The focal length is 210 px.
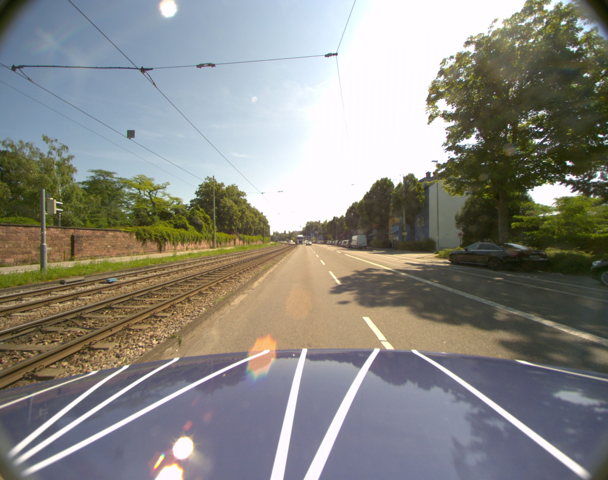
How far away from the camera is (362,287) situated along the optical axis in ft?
23.5

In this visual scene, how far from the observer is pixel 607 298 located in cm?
614

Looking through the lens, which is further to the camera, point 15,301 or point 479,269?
point 479,269

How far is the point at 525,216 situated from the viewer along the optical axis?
58.1ft

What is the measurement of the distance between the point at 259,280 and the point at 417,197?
28200 millimetres

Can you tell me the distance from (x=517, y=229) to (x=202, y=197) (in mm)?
58656

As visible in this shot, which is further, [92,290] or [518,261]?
[518,261]

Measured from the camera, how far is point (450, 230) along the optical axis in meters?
30.7

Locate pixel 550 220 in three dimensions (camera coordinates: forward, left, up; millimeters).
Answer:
(14473, -16648, 1500)

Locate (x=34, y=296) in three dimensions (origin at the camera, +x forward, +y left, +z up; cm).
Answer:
(611, 776, -155)

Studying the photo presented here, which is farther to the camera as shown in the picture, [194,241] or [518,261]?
[194,241]

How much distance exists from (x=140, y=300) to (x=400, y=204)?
32.9m

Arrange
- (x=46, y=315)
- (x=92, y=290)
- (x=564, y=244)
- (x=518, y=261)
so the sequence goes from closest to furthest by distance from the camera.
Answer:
(x=46, y=315) → (x=92, y=290) → (x=518, y=261) → (x=564, y=244)

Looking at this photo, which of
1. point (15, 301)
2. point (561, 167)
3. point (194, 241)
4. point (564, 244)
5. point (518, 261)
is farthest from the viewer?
point (194, 241)

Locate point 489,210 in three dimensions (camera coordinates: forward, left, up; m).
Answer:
(19.06, -16.47, 2.88)

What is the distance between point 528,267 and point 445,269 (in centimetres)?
326

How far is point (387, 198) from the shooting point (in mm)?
39028

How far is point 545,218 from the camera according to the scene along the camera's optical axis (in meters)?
14.6

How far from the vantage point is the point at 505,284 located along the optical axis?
25.6 feet

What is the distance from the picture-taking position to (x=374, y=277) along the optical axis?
8.97 metres

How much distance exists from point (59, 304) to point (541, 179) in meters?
23.3

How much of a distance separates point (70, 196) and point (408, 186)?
42.7 m

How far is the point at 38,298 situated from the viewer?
20.4ft
